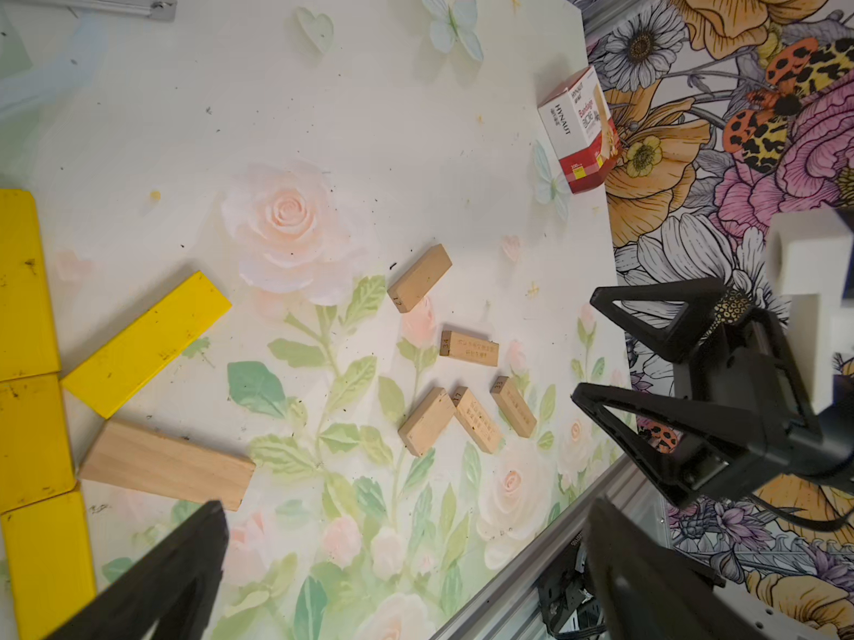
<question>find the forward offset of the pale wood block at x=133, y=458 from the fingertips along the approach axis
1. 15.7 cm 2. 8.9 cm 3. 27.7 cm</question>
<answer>2</answer>
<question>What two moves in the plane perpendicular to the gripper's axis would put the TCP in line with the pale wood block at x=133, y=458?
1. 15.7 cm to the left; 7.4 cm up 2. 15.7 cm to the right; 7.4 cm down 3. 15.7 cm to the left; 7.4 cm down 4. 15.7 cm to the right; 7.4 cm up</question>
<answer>3</answer>
